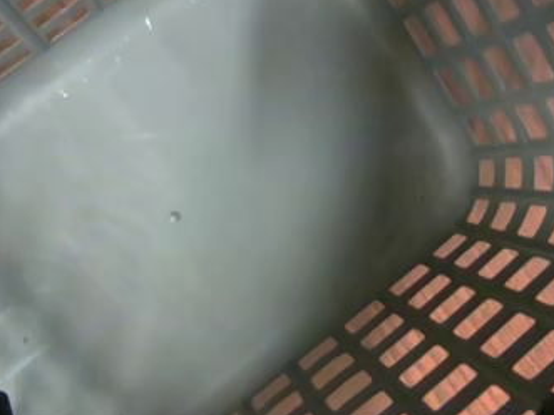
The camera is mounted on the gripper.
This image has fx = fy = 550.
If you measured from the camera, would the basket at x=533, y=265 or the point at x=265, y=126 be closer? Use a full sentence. The nearer to the camera, of the basket at x=533, y=265 and the point at x=265, y=126, is the basket at x=533, y=265.
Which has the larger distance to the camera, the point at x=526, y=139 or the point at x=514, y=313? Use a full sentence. Comparing the point at x=526, y=139 with the point at x=514, y=313, the object at greater depth is the point at x=526, y=139.
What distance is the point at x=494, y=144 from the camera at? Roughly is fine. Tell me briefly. The point at x=494, y=144 is at a depth of 318 mm.
